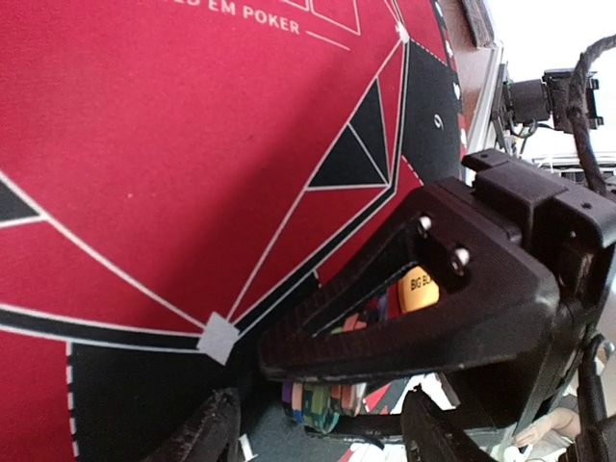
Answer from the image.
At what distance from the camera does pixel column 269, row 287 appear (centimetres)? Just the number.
10.7
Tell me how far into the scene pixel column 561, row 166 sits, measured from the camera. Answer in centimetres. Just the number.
57.2
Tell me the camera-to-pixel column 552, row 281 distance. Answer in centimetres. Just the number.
5.8
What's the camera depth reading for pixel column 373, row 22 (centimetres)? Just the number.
15.3
